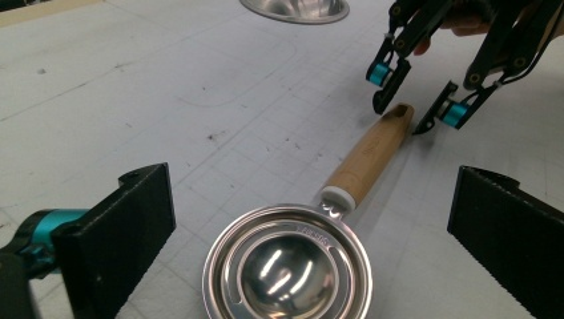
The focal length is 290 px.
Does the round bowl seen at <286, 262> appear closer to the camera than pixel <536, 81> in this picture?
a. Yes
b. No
a. Yes
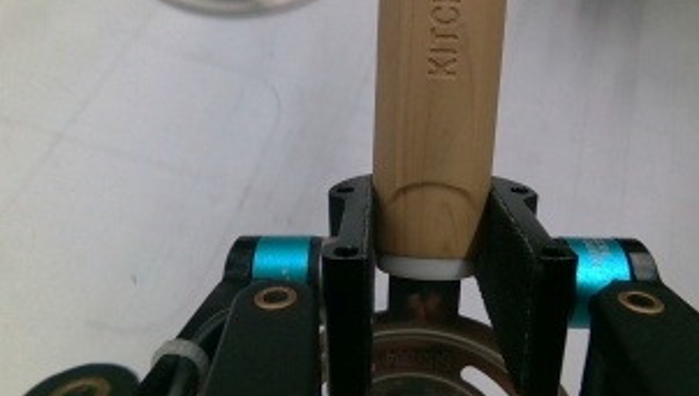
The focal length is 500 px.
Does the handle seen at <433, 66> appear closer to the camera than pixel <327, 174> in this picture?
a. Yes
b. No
a. Yes
